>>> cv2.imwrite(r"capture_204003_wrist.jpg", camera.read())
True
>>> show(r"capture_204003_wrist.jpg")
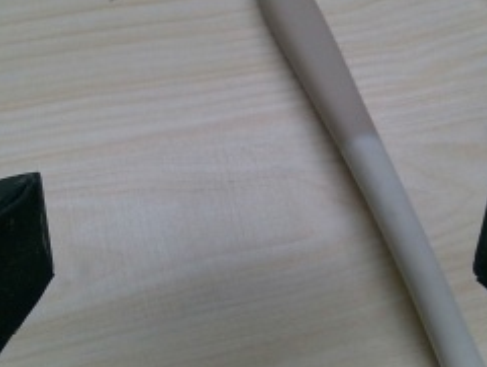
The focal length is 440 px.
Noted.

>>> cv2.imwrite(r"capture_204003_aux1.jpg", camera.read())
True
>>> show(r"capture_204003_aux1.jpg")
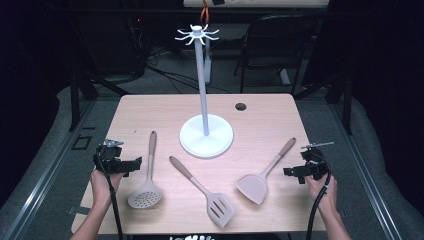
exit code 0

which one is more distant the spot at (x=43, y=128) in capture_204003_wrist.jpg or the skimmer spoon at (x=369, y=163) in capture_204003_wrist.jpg the spot at (x=43, y=128) in capture_204003_wrist.jpg
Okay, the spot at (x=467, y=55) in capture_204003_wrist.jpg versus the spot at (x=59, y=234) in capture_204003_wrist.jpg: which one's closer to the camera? the spot at (x=59, y=234) in capture_204003_wrist.jpg
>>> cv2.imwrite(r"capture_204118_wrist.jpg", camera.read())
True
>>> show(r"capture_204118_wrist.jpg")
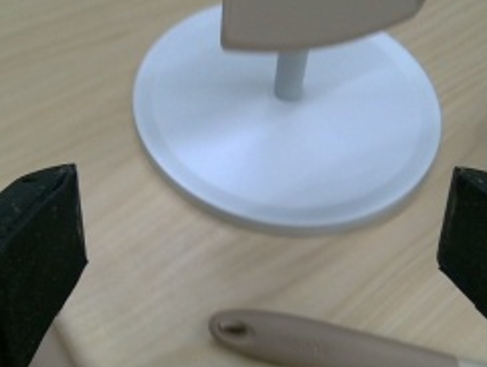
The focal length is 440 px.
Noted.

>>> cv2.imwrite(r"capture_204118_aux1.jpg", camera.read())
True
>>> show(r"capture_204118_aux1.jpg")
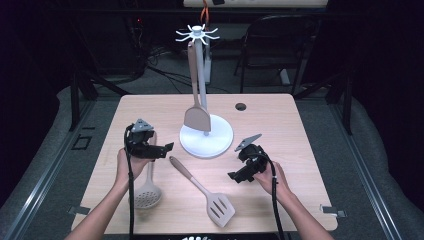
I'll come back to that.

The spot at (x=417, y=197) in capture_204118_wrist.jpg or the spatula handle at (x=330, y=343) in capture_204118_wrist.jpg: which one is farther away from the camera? the spot at (x=417, y=197) in capture_204118_wrist.jpg
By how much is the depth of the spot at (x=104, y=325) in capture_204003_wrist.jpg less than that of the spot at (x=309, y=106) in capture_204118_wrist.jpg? 5.5 inches
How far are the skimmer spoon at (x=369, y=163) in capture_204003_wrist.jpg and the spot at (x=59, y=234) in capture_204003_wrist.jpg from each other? 4.9 inches
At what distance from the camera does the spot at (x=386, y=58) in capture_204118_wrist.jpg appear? 13.0 inches
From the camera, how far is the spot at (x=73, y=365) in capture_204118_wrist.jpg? 7.7 inches
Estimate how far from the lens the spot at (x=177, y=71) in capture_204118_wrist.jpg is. 12.2 inches
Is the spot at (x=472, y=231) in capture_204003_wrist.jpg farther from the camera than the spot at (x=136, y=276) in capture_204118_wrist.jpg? no
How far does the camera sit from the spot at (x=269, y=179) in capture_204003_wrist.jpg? 7.3 inches
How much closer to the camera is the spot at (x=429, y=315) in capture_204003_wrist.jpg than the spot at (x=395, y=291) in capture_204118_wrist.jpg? 3.6 inches
